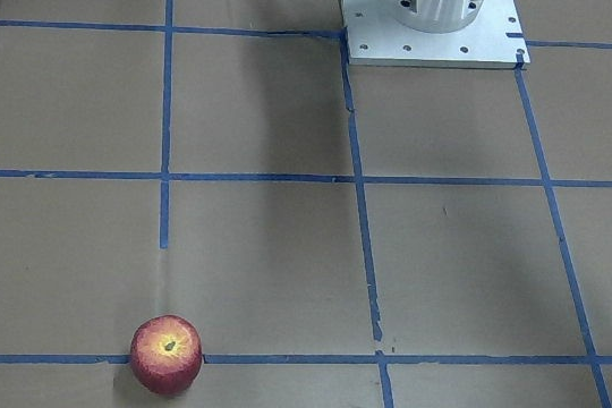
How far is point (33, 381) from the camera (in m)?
0.833
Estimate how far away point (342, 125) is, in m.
1.028
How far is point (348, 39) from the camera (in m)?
1.085
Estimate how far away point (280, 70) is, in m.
1.064
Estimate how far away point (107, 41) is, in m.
1.081
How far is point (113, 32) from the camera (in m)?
1.090
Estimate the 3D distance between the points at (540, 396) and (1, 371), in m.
0.579
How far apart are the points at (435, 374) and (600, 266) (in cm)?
25.6
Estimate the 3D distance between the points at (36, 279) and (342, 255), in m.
0.355
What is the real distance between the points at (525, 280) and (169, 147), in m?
0.457
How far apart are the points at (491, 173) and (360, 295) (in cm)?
25.1
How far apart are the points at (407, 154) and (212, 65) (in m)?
0.286
